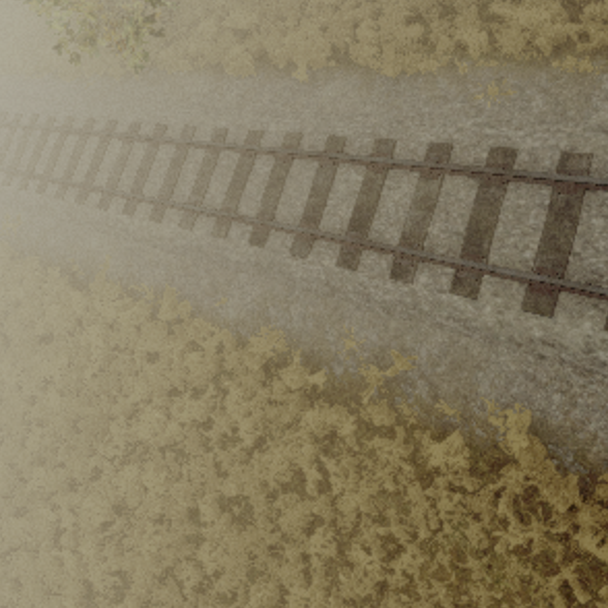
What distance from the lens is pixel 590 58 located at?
448 inches

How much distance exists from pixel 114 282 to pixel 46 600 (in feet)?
22.4

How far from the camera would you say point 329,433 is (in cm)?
1244

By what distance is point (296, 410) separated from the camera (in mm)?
12603

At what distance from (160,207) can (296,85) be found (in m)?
4.19

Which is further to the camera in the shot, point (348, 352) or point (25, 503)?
point (25, 503)

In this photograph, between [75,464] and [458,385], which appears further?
[75,464]

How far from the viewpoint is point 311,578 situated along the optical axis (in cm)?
1211

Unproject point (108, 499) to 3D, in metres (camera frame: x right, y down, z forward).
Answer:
(-4.21, 4.02, 14.44)

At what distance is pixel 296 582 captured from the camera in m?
12.0

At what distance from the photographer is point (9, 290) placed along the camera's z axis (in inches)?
729

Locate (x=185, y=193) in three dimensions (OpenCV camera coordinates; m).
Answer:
(-2.74, -2.54, 14.83)

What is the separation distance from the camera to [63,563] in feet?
49.1

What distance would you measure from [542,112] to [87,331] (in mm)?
10656

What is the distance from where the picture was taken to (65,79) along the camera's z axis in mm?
19121

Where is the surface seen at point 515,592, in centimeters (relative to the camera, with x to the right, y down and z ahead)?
(264, 368, 1064)

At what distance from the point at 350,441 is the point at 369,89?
6562 millimetres

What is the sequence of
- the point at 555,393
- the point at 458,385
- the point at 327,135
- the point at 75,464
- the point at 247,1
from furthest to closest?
1. the point at 247,1
2. the point at 75,464
3. the point at 327,135
4. the point at 458,385
5. the point at 555,393

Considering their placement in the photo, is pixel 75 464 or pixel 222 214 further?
pixel 75 464

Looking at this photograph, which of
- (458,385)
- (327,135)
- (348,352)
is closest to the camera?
(458,385)

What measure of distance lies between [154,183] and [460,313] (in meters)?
7.93

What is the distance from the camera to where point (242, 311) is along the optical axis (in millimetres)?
13445

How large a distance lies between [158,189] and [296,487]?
718cm
